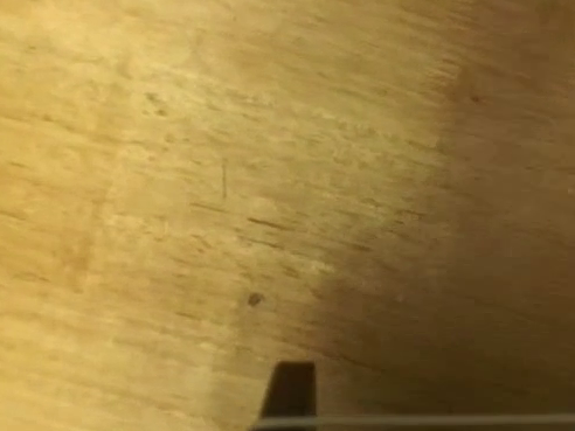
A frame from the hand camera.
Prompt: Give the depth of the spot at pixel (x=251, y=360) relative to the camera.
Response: 27.0 cm from the camera.

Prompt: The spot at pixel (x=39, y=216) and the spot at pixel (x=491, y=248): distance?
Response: Best guess: 14.1 cm.

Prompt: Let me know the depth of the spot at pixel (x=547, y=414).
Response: It's about 26.1 cm away.

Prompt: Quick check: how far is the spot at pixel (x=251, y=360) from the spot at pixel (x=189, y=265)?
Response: Roughly 3.5 cm.

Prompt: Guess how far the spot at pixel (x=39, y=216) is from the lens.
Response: The camera is 27.8 cm from the spot at pixel (x=39, y=216).

